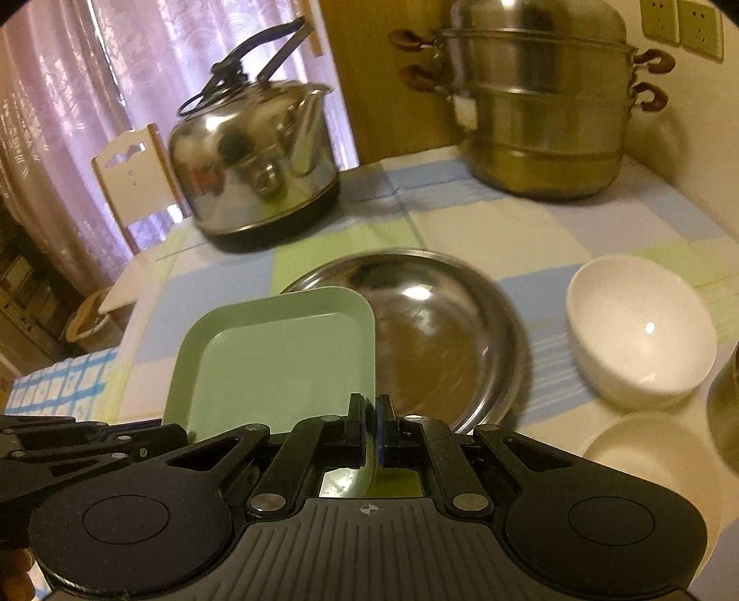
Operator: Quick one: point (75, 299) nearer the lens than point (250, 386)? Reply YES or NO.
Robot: NO
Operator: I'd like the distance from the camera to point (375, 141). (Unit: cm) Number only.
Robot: 53.6
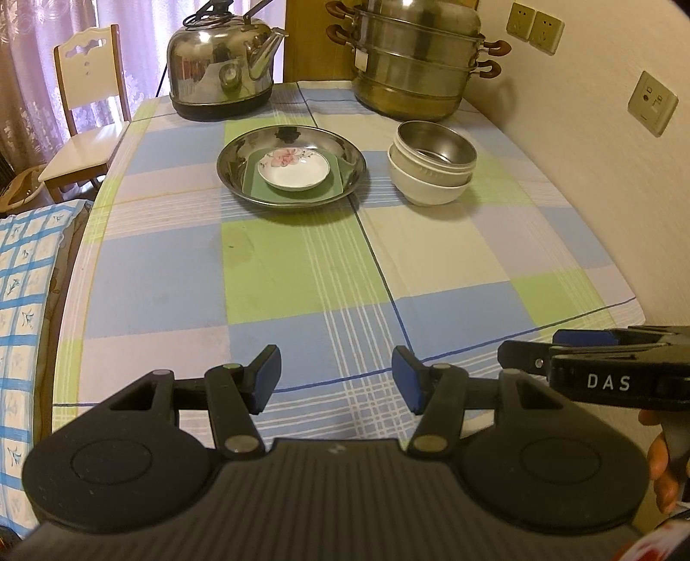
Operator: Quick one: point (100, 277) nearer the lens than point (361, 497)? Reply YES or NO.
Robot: NO
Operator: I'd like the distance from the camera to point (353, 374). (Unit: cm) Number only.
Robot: 29.1
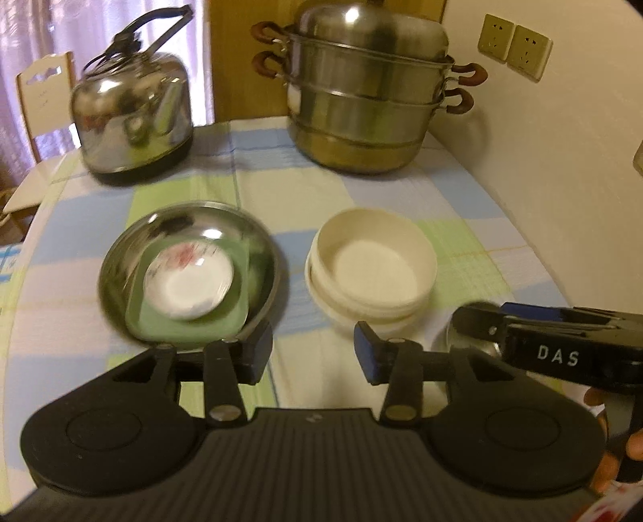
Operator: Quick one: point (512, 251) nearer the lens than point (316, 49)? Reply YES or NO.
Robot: NO
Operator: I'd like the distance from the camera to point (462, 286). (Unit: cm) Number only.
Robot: 36.1
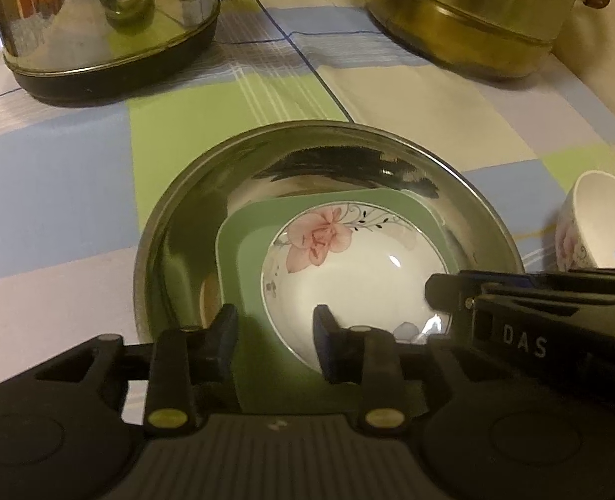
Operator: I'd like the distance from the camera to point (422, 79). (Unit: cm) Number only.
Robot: 33.4
